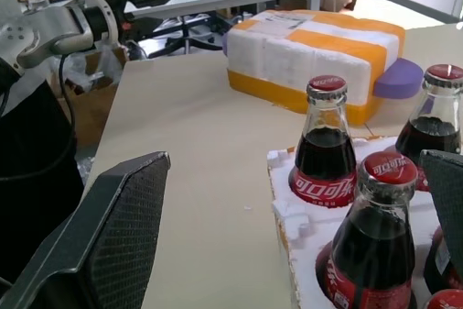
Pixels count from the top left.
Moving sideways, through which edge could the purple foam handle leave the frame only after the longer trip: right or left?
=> Left
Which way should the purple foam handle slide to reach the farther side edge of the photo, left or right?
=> Left
